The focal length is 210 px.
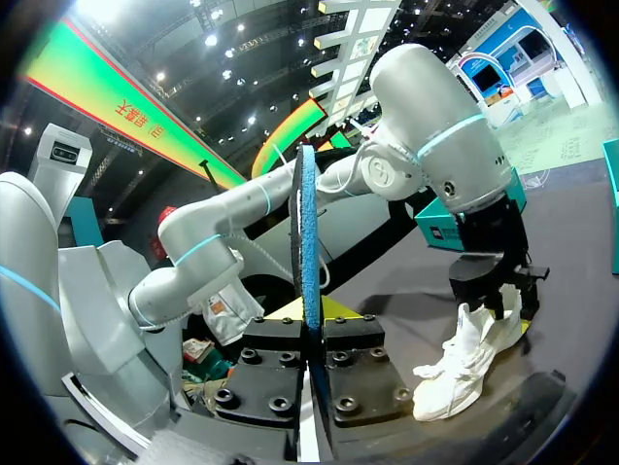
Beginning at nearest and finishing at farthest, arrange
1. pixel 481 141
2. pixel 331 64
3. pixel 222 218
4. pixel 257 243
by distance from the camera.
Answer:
1. pixel 481 141
2. pixel 222 218
3. pixel 257 243
4. pixel 331 64

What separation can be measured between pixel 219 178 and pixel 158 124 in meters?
2.846

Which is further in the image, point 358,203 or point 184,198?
point 184,198

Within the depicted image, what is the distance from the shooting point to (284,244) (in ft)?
8.662

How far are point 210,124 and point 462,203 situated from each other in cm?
682.7

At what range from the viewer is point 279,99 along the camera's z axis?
5718mm

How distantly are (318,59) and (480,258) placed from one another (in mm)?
7220

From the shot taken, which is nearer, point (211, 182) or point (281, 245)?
point (281, 245)

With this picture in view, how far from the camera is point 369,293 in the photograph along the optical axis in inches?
30.02

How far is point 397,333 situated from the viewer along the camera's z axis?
0.461 metres

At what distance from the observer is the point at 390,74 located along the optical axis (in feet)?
0.498

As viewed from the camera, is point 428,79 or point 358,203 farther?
point 358,203

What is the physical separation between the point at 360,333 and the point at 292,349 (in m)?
0.029

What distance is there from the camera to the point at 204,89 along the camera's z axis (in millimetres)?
4060

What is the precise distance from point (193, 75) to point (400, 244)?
5905 millimetres

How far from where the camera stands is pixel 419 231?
3.122 feet

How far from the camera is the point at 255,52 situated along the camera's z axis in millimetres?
3790

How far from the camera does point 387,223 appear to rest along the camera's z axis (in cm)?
274.5

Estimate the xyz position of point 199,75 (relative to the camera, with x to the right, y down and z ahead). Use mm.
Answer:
(-2893, -4013, 3604)

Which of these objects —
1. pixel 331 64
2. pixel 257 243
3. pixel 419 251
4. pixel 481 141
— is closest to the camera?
pixel 481 141

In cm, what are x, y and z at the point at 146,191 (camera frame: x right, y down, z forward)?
(-548.1, -130.4, 520.8)

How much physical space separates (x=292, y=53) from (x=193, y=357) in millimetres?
7099

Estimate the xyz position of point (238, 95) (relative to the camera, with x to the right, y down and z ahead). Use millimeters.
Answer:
(-2130, -4002, 4861)
